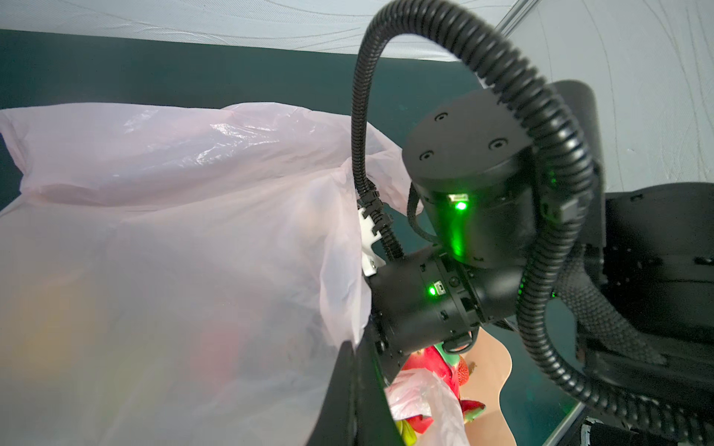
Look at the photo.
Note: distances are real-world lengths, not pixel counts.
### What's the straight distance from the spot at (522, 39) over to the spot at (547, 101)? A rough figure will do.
30in

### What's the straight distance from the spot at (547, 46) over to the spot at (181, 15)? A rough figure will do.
29in

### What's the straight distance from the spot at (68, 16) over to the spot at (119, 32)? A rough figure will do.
2in

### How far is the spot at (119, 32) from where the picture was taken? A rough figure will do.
14in

